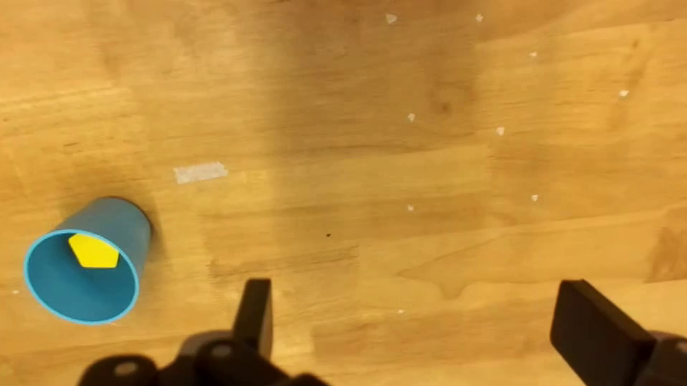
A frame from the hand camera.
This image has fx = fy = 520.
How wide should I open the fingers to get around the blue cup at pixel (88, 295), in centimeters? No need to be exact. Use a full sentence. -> The blue cup at pixel (88, 295) measures 10 cm across.
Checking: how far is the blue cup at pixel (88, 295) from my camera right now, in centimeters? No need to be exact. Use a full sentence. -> The blue cup at pixel (88, 295) has a depth from the camera of 41 cm.
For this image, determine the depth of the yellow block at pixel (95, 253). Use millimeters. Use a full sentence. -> The estimated depth of the yellow block at pixel (95, 253) from the camera is 417 mm.
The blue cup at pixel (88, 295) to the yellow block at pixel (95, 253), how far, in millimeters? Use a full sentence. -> The distance separating the blue cup at pixel (88, 295) and the yellow block at pixel (95, 253) is roughly 35 mm.
